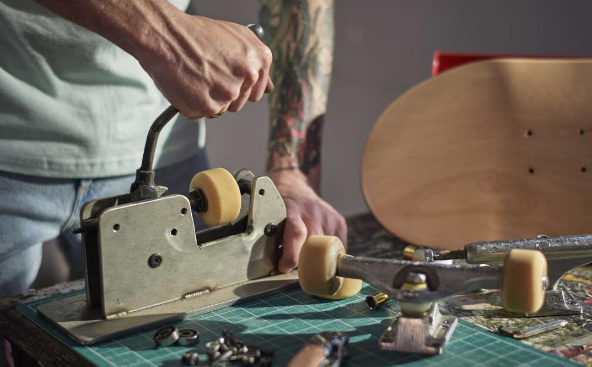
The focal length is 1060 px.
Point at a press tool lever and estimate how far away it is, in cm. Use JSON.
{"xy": [145, 168], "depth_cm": 92.0}
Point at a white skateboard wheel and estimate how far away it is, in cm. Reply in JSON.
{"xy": [524, 281], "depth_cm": 80.0}
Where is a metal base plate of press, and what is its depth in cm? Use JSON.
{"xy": [152, 316], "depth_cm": 90.1}
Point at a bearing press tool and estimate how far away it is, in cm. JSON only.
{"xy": [172, 250], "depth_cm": 92.2}
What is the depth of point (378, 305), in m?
0.914
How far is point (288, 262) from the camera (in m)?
0.993
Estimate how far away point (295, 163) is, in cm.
121.2
